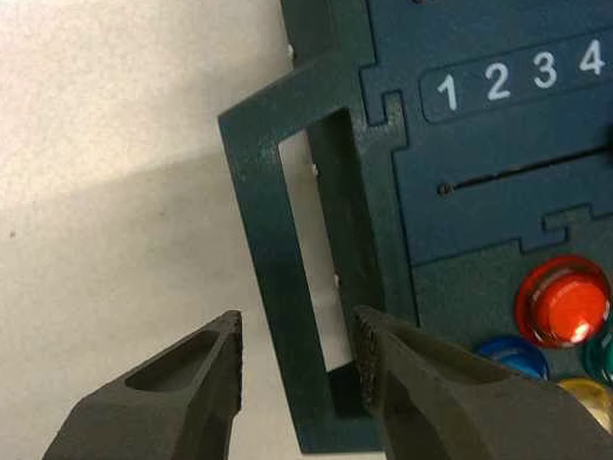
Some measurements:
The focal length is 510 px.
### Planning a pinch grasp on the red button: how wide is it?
Around 28 mm

